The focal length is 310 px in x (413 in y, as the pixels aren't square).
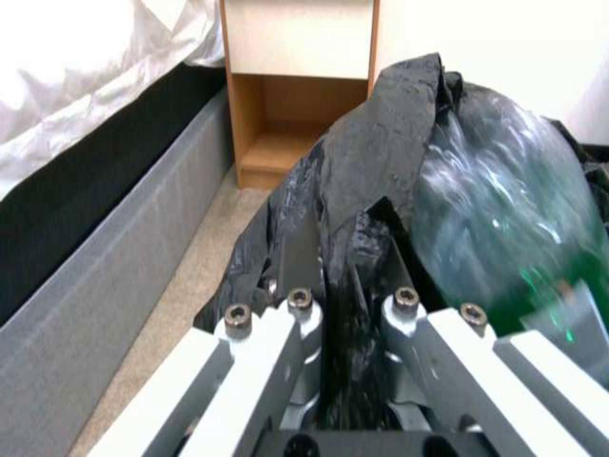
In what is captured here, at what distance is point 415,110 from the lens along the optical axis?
14.0cm

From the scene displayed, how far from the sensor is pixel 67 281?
45.8 centimetres

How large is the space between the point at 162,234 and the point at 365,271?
0.66 m

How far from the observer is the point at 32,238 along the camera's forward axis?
1.368 feet

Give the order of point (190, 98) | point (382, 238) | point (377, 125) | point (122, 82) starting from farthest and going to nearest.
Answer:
1. point (190, 98)
2. point (122, 82)
3. point (377, 125)
4. point (382, 238)

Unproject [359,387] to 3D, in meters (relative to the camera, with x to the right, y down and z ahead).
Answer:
(0.017, 0.037, 0.095)

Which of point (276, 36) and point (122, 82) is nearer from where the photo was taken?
point (122, 82)

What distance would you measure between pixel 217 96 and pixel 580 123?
118.7 cm

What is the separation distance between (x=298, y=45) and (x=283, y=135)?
0.34 metres

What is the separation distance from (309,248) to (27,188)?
1.552 feet

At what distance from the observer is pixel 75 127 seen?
42.2 centimetres

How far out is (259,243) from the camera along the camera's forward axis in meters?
0.14

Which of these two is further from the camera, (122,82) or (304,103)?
(304,103)

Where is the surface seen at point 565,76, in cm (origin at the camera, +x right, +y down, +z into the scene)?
(82.5, -35.9, 96.8)

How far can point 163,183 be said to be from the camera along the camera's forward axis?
0.67m

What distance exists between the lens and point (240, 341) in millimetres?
85

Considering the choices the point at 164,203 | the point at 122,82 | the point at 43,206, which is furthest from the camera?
the point at 164,203

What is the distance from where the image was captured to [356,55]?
0.75 meters

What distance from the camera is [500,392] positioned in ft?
0.20

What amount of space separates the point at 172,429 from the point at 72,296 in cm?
51.2

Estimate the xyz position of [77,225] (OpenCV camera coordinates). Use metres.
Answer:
(-0.357, -0.003, 0.482)

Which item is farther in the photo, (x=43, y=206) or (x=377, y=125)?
(x=43, y=206)
